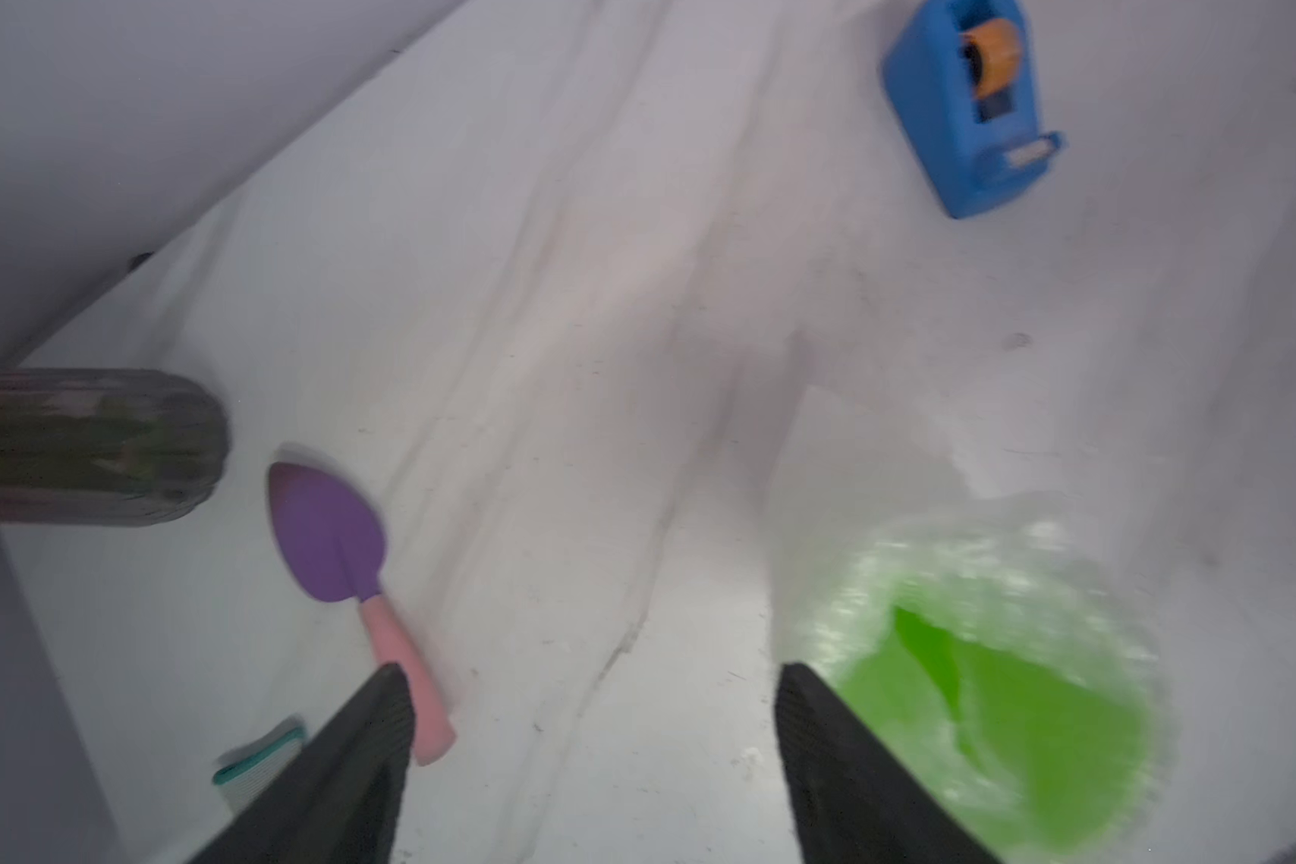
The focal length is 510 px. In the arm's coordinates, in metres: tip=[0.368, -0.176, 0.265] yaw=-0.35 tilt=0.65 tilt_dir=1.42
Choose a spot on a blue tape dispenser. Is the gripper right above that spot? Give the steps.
Blue tape dispenser: pixel (958, 78)
Where the gripper would land: (657, 550)
Error right in the picture: about 0.181 m
Error up in the picture: about 0.257 m
Picture right, in the arm's axes = (cos(yaw), sin(yaw)) = (cos(-0.35), sin(-0.35)) = (0.939, -0.343)
Picture up, in the arm's axes = (-sin(yaw), cos(yaw)) = (0.343, 0.939)
Move = error right * picture right + error up * picture up = 0.181 * (0.939, -0.343) + 0.257 * (0.343, 0.939) = (0.258, 0.179) m
Goal = tip + move = (0.368, -0.176) + (0.258, 0.179) = (0.626, 0.003) m
Distance to move = sqrt(0.258^2 + 0.179^2) = 0.314 m
Lined up (within 0.02 m)? 0.314 >= 0.02, so no
